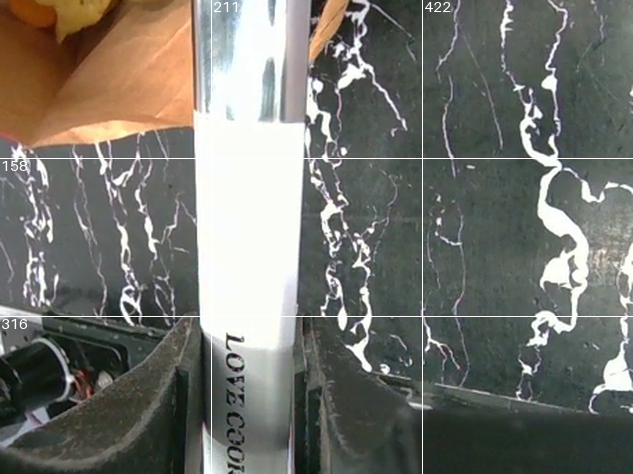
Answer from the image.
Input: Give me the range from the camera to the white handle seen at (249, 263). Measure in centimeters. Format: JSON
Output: {"answer_cm": 11.1}
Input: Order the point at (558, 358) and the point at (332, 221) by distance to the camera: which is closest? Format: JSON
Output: {"answer": "point at (558, 358)"}
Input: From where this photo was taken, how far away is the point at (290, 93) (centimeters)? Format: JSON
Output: {"answer_cm": 10.3}
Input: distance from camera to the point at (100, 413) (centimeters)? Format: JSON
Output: {"answer_cm": 8.2}
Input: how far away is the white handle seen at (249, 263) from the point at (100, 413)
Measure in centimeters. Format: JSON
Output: {"answer_cm": 3.9}
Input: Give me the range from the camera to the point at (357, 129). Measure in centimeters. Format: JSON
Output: {"answer_cm": 36.7}
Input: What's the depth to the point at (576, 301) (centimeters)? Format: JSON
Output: {"answer_cm": 32.0}
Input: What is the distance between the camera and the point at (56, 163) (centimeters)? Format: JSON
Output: {"answer_cm": 52.9}
